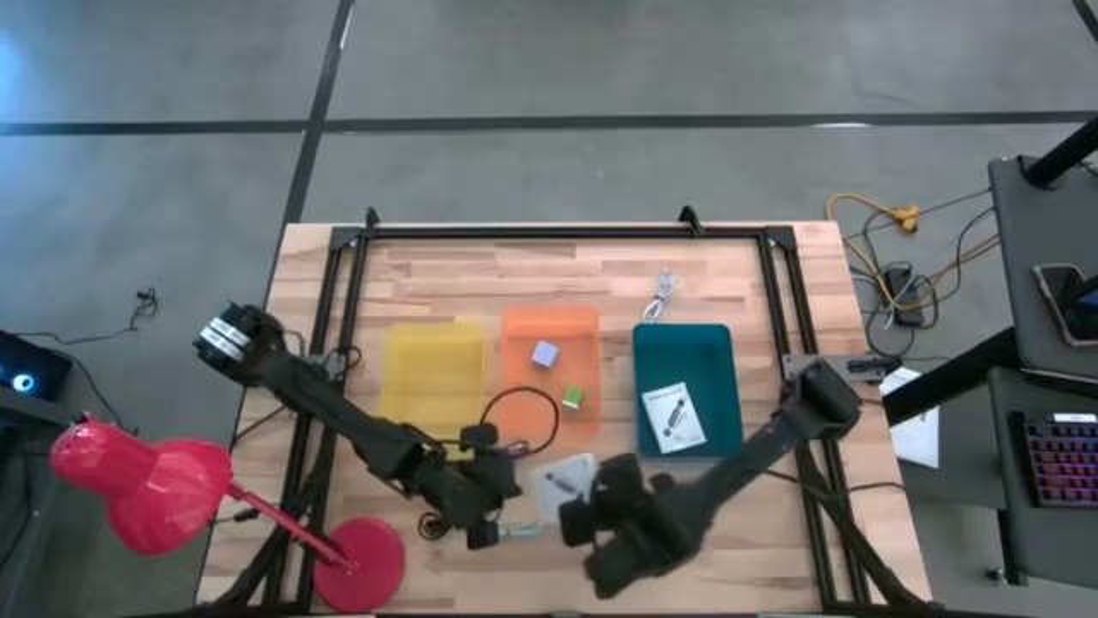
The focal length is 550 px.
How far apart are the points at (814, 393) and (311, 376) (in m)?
0.62
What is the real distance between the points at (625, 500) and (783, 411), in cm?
25.0
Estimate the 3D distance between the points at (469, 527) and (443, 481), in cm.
15.6
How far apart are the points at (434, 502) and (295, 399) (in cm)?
21.1
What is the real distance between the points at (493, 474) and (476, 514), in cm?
8.0
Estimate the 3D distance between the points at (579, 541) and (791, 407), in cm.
34.2
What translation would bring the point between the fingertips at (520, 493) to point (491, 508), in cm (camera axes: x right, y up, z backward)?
-4.0, -0.1, 6.6
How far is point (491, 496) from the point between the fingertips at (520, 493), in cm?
8.5
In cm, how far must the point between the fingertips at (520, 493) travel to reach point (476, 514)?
10.2
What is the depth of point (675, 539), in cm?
62.0
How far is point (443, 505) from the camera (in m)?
0.68
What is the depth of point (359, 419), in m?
0.69
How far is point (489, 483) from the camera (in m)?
0.76
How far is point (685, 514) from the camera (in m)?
0.62
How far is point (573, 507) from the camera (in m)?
0.76
